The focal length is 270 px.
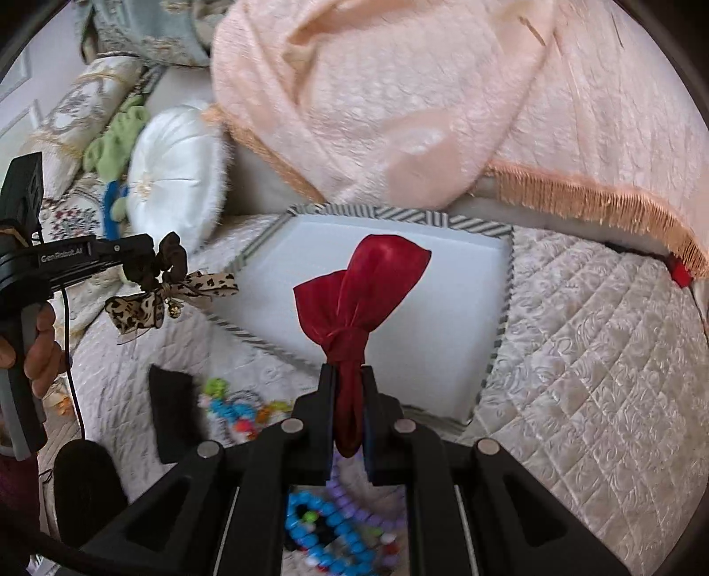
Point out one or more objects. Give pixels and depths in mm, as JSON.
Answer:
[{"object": "tray", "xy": [465, 284], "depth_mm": 261}, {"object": "red satin bow scrunchie", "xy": [368, 284], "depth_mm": 132}]

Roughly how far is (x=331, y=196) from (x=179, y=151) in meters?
0.32

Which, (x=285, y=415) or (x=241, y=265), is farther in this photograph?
(x=241, y=265)

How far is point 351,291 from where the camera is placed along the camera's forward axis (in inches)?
5.35

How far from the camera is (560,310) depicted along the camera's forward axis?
0.678 ft

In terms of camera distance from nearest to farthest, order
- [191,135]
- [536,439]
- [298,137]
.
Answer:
[536,439]
[298,137]
[191,135]

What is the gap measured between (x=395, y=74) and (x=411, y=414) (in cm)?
39.2

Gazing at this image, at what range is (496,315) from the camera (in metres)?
0.22

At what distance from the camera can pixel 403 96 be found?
27.0 cm

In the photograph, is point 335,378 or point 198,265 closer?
point 335,378

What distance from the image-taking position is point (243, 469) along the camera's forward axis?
0.198ft

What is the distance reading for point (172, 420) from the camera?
19.9 centimetres

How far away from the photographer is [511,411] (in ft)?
0.55

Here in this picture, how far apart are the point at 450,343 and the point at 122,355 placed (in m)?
0.49

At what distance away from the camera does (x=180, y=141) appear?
1.265ft

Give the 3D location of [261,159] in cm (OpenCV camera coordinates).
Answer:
(-16.3, -28.6, 47.2)

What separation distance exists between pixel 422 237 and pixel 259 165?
37.2 cm

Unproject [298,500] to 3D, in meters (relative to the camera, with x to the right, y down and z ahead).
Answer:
(-0.030, 0.135, 0.148)
